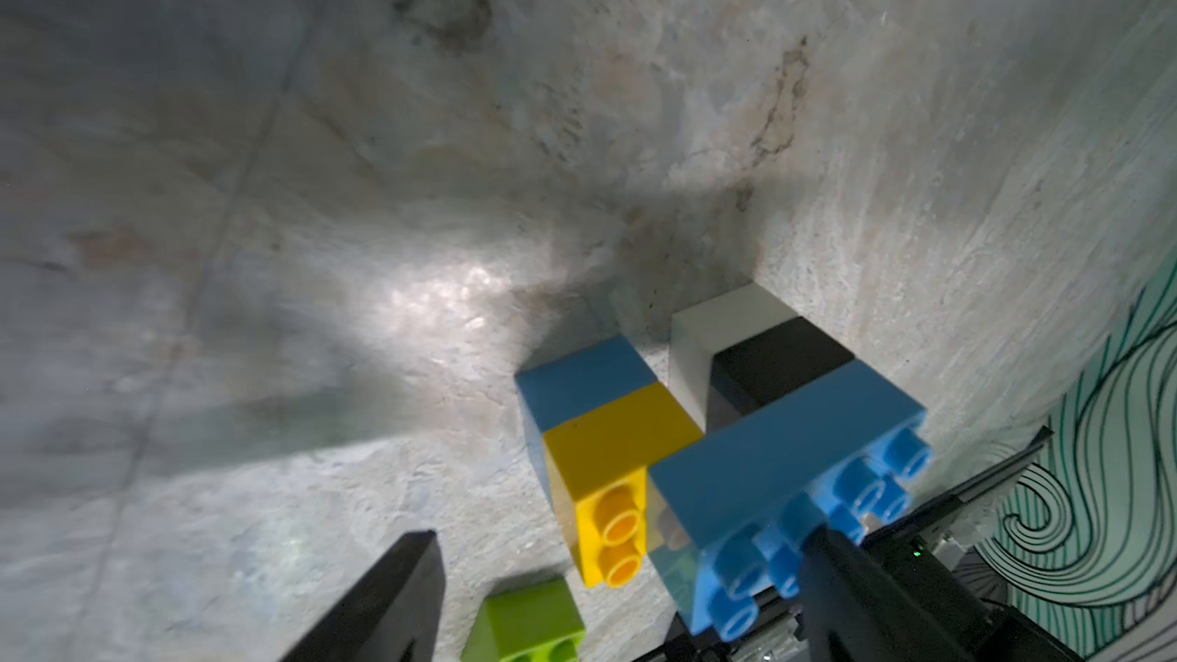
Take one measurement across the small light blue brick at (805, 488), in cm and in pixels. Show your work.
Real size ~ 6.7 cm
Edge pixels: (658, 572), (921, 423)
Size in the image = sqrt((921 - 658)**2 + (572 - 423)**2) = 302 px
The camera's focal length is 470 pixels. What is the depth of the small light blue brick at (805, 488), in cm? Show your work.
Distance = focal length * real size / size in the image = 470 * 6.7 / 302 = 10.4 cm
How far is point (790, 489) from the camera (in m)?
0.092
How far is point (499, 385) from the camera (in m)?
0.118
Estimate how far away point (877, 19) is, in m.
0.124
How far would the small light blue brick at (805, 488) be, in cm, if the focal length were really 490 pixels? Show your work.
Distance = focal length * real size / size in the image = 490 * 6.7 / 302 = 10.9 cm
